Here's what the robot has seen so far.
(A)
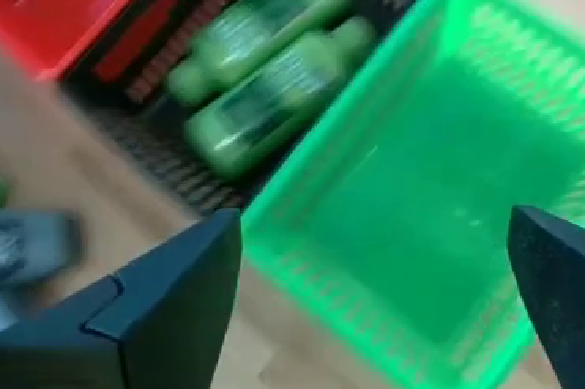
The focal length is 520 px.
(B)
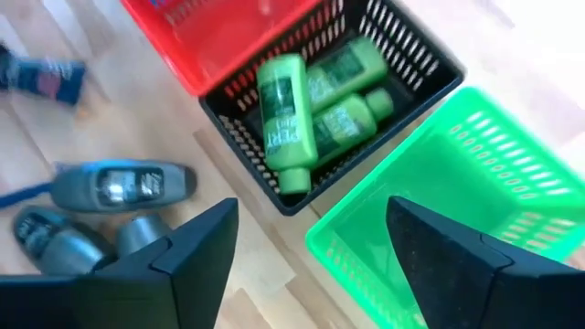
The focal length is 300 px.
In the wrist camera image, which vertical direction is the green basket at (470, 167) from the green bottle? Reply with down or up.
down
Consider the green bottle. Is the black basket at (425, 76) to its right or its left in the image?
right
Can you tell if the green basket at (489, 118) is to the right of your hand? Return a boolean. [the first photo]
True
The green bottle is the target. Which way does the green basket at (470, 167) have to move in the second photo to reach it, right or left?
left
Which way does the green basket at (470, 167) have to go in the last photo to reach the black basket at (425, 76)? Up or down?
up
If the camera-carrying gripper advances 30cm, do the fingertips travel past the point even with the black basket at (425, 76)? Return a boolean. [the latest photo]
True
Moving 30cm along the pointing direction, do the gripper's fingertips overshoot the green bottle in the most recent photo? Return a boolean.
True
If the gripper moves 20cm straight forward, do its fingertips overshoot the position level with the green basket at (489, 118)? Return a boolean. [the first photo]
True
